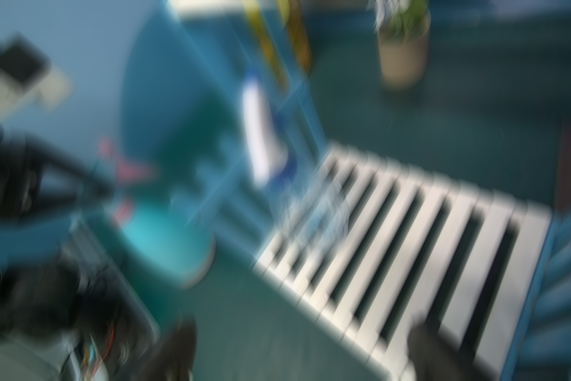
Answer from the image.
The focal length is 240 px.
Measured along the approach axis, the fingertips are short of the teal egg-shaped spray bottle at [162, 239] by 21.4cm.
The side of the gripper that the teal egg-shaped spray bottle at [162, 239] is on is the left.
